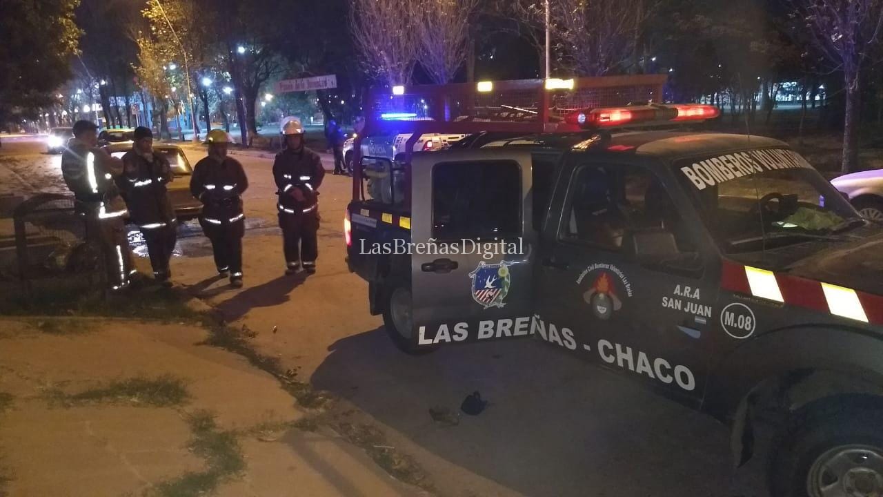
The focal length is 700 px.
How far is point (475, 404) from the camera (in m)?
4.824
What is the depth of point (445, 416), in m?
4.727
